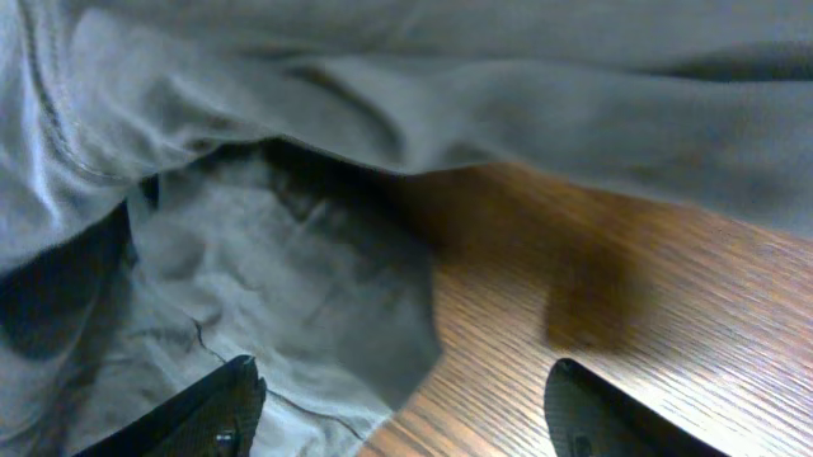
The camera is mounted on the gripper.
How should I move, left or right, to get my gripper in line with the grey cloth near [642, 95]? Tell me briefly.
To grasp the grey cloth near [642, 95], the jaws have to slide right.

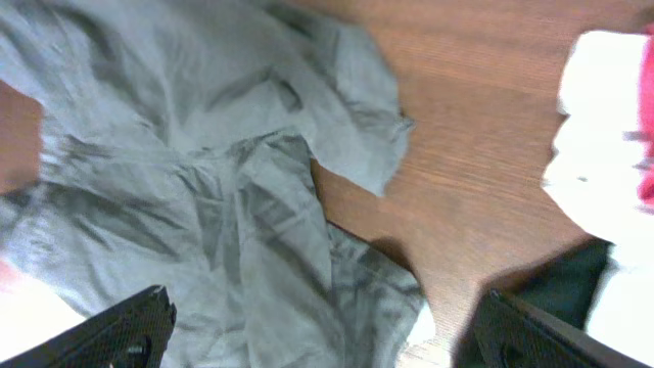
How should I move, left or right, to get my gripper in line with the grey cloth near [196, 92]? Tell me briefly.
To grasp the grey cloth near [196, 92], the jaws have to slide left.

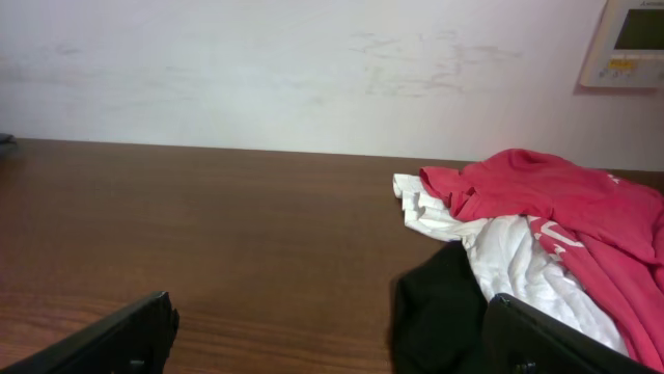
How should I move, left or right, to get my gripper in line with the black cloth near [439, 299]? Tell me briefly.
To grasp the black cloth near [439, 299], the jaws have to slide right.

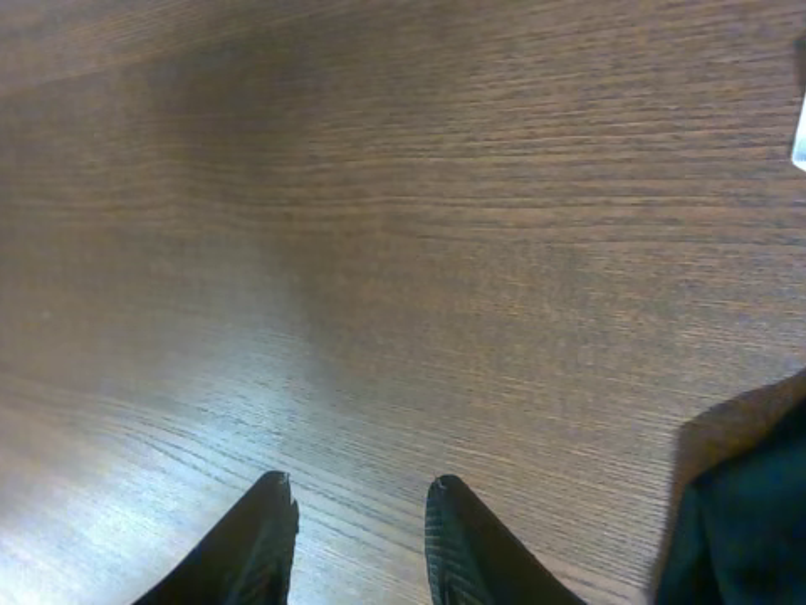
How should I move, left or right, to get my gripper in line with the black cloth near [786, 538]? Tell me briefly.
To grasp the black cloth near [786, 538], the jaws have to slide right.

